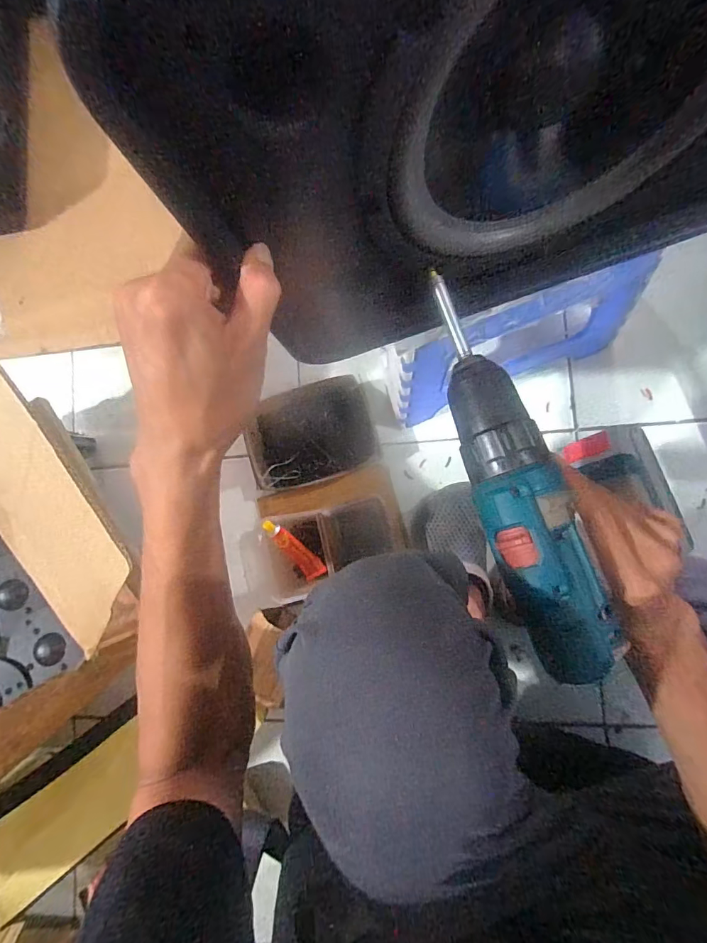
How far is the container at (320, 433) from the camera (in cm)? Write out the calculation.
Endpoints: (247, 451), (370, 415)
Actual size ≈ 19.3 cm
Size in the image = √((370 - 247)² + (451 - 415)²) = 128 px
Focal length ≈ 430 px
Distance = focal length · actual size / size in the image = 430 · 19.3 / 128 = 64.8 cm
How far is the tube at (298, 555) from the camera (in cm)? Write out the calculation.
Endpoints: (268, 520), (320, 579)
Actual size ≈ 11.1 cm
Size in the image = √((320 - 268)² + (579 - 520)²) = 79 px
Distance = focal length · actual size / size in the image = 430 · 11.1 / 79 = 60.4 cm
